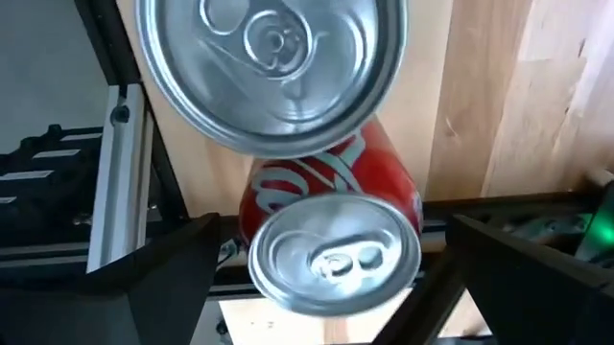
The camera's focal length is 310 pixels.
Q: up or down, gripper frame, gripper line to the red Coke can, how far
A: Up 1.2cm.
Q: Which direction and how far sideways to align the fingertips with the red Coke can?
A: Left 0.5cm.
Q: Depth of the red Coke can from the viewer?
A) 9.4cm
B) 17.7cm
A: A
